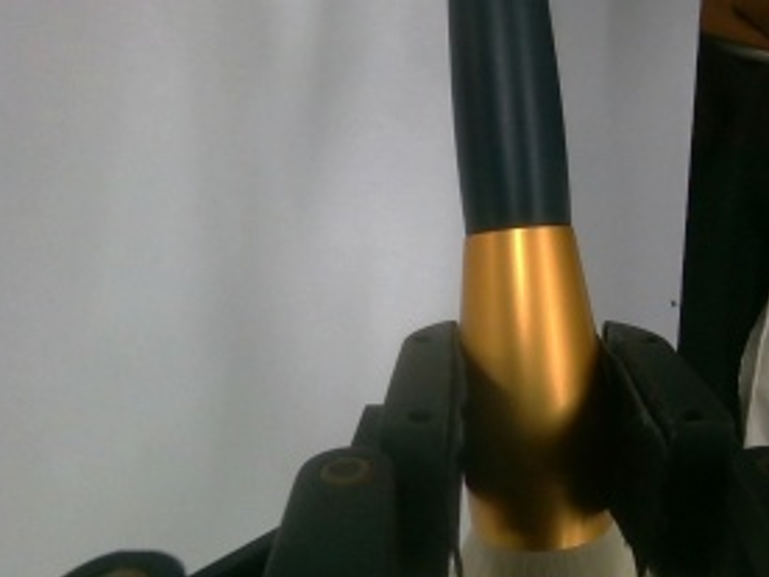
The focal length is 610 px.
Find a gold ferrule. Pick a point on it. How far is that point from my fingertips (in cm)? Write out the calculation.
Where the fingertips would meet: pixel (526, 374), depth ≈ 11.4 cm
Gold ferrule: pixel (527, 327), depth ≈ 7.7 cm
Forward = object depth - fingertip depth = 7.7 - 11.4 = -3.7 cm
Right of the fingertips ≈ -0.3 cm
Down from the fingertips ≈ -0.8 cm
Straight-line distance = √(forward² + right² + down²) = √((-3.7)² + (-0.3)² + (-0.8)²) = 3.8 cm
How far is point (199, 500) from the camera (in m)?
0.168
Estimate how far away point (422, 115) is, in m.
0.195
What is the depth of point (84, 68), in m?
0.181
